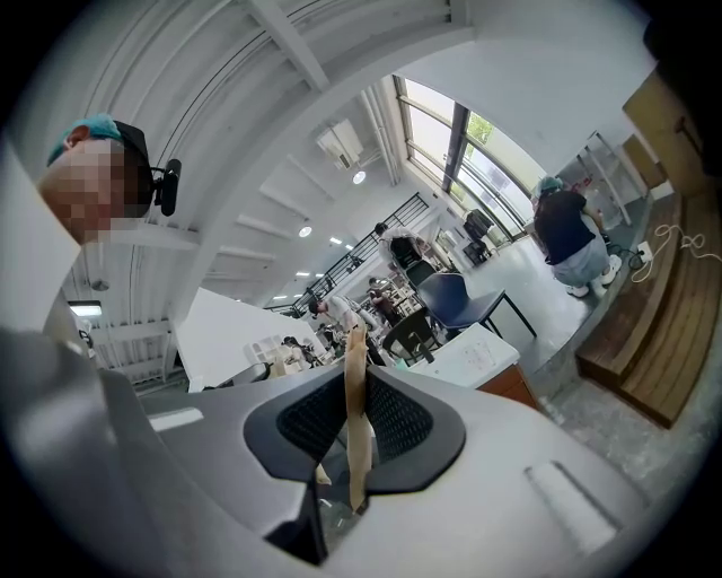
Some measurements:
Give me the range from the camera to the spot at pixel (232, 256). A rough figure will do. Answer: Somewhere near 5.7 m.
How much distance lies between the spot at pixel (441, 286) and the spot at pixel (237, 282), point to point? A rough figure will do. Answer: Just about 8.4 m.
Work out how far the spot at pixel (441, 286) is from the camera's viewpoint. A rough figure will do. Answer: Somewhere near 1.4 m.
